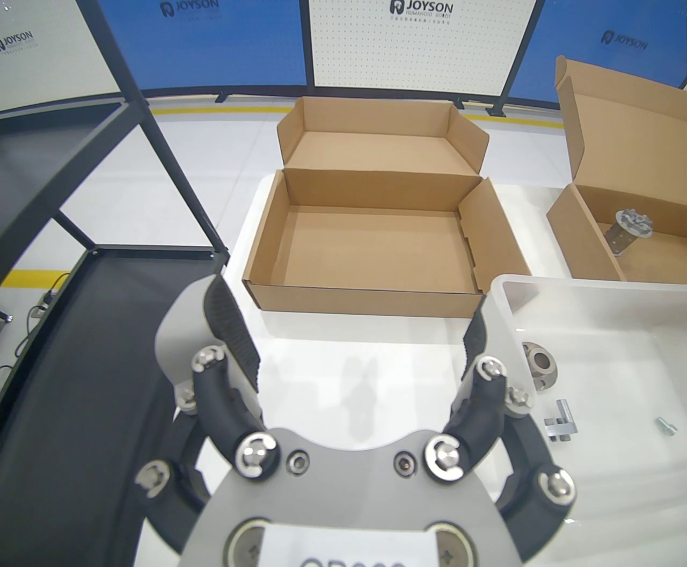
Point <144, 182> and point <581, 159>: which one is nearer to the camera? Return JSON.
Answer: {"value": "point <581, 159>"}
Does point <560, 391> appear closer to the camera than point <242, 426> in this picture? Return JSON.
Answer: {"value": false}
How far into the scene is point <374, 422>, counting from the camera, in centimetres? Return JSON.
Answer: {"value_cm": 25.7}
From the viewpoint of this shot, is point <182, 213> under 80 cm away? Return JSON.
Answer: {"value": false}
